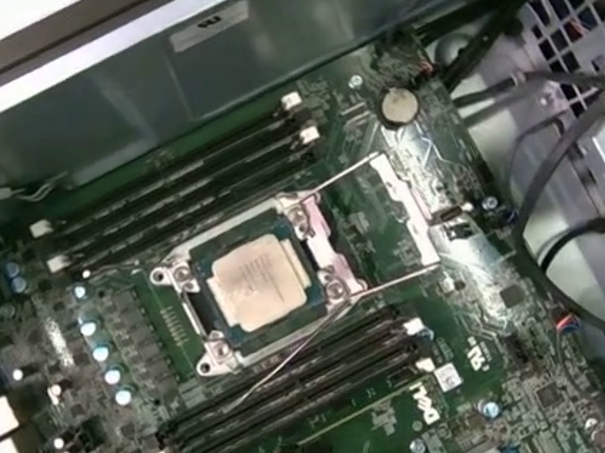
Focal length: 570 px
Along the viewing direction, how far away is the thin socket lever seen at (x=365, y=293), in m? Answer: About 0.314 m.
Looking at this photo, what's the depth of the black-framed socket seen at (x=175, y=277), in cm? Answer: 30.0 cm from the camera.
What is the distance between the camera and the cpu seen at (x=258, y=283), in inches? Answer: Roughly 11.9 in from the viewpoint.
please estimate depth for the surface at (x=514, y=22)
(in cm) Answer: The camera is 34.6 cm from the surface at (x=514, y=22).
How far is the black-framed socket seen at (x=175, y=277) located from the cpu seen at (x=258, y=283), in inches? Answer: That's roughly 1.8 in.
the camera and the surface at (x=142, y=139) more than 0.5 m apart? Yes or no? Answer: No.
